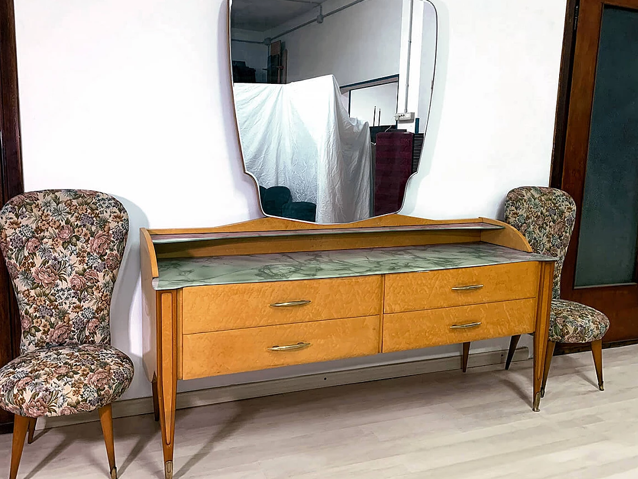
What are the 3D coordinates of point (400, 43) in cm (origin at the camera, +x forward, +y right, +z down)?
(248, 34, -82)

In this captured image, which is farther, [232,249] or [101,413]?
[232,249]

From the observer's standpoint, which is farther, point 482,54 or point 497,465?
point 482,54

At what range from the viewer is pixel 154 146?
7.29ft

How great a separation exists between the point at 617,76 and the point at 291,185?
1.90 meters

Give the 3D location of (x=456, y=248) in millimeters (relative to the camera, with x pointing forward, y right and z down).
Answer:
(2596, 602, 40)

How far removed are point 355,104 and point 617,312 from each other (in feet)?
6.58

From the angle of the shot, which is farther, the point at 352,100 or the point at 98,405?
the point at 352,100

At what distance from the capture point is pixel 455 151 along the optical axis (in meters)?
2.74

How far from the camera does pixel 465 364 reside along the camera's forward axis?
9.50 feet

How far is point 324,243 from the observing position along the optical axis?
8.08ft

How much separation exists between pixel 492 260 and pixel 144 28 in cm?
158

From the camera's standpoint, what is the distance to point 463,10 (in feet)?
8.60

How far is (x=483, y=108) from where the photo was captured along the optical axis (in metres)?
2.76

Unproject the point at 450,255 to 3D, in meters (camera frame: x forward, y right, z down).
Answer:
(2.42, 0.54, 0.07)

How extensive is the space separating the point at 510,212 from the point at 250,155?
1284 mm

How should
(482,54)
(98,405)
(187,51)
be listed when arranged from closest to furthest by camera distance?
(98,405) → (187,51) → (482,54)

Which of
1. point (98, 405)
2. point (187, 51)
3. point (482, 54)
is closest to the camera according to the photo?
point (98, 405)

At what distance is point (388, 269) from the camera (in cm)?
213

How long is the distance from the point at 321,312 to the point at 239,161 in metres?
0.72

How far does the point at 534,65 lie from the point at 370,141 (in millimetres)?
998

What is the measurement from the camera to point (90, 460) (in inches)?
80.1

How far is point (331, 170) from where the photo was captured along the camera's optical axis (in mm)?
2382
